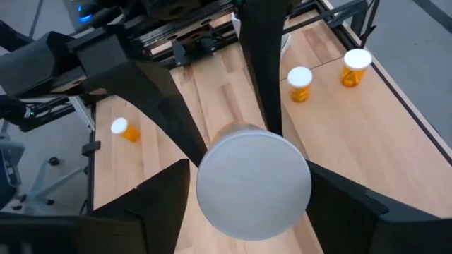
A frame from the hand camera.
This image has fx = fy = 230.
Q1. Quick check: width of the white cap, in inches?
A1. I'd estimate 1.8 inches.

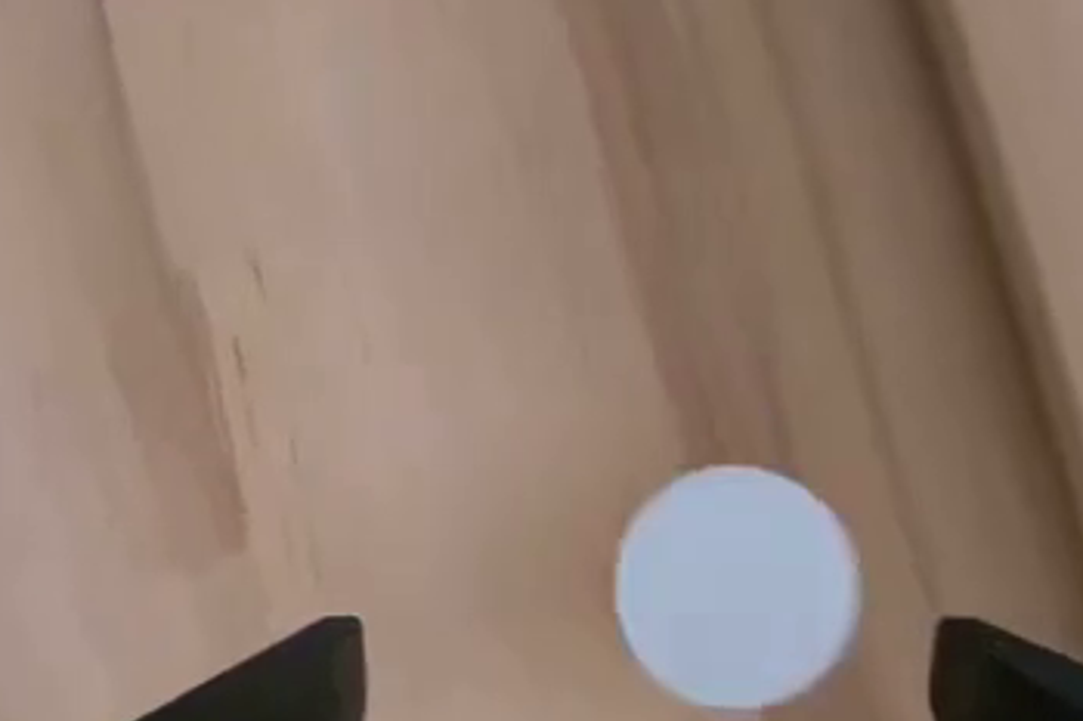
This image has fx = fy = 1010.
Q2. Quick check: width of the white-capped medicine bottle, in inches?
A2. I'd estimate 1.7 inches.

